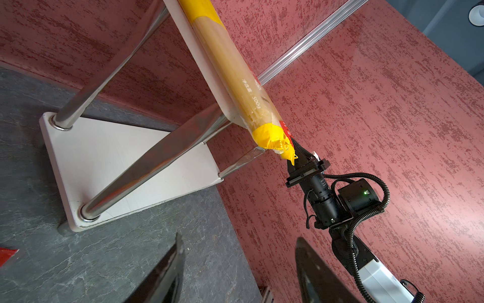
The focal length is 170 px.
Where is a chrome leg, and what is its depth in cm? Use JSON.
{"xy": [207, 121], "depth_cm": 19.5}
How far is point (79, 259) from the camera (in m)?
0.277
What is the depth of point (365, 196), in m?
0.351
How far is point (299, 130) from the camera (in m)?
0.714
